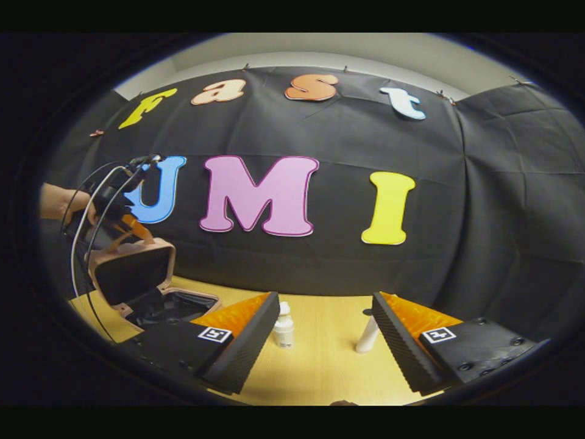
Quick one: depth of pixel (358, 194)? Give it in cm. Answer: 58.2
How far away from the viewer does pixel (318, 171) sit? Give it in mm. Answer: 575
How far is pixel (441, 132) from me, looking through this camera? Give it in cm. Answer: 54.8
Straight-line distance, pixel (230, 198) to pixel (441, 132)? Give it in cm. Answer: 87.0
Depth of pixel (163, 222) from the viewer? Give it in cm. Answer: 60.8
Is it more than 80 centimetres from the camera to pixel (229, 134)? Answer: no
